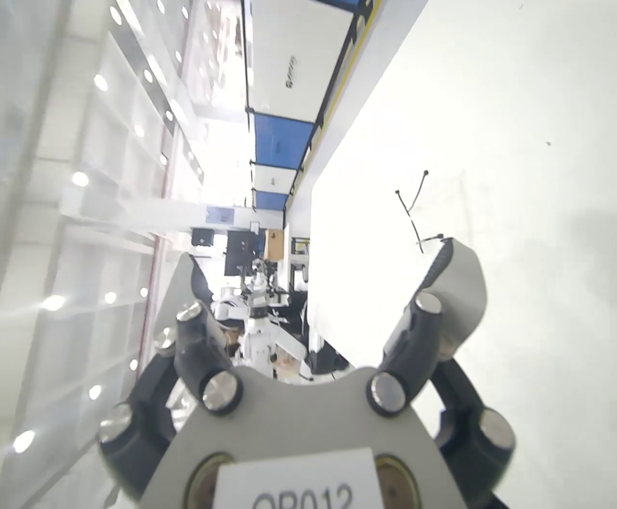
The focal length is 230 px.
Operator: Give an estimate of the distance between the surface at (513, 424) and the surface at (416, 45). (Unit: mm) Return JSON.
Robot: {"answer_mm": 468}
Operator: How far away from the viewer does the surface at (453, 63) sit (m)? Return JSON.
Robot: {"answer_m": 0.262}
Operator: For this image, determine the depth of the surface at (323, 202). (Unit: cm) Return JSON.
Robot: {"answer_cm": 76.3}
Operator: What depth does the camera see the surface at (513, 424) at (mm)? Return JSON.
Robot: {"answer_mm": 175}
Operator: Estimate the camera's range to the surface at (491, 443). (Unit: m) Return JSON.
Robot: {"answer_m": 0.060}
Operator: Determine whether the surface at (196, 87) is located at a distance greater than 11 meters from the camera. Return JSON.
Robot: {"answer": false}
